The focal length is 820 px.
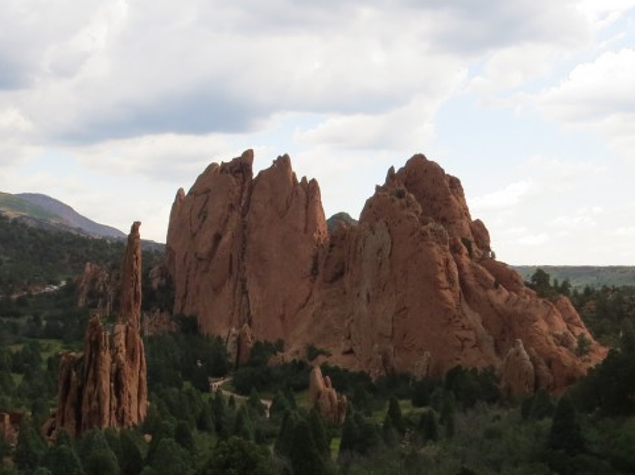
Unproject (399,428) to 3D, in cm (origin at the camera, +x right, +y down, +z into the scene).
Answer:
(493, 1154, 4875)

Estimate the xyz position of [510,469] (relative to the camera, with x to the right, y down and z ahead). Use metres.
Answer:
(8.98, 10.83, 37.67)

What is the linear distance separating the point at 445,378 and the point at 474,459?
2610 centimetres

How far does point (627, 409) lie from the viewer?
4663 cm

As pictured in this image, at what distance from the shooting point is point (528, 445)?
40.3 metres

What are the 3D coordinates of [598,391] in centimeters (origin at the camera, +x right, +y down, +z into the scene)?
(1626, 899, 4763)

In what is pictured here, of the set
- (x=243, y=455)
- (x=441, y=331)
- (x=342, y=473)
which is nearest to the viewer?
(x=243, y=455)

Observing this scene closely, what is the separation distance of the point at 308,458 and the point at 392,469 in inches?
179

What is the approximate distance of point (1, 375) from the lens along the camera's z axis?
211 feet

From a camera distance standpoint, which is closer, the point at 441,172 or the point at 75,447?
the point at 75,447

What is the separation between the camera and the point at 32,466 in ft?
132

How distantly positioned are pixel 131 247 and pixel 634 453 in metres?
50.2

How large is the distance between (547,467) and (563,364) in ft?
81.8

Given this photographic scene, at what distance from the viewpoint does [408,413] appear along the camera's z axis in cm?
5842

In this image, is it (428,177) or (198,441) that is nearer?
(198,441)

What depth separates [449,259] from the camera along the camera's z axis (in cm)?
7328

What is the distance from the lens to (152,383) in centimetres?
7162

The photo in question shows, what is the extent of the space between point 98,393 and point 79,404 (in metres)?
1.60

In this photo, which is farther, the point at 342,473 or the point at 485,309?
the point at 485,309

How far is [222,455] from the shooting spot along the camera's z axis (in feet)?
56.2

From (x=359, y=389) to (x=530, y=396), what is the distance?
616 inches

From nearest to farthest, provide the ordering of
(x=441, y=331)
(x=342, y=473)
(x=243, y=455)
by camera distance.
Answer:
(x=243, y=455)
(x=342, y=473)
(x=441, y=331)

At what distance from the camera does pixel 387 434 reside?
4603 cm
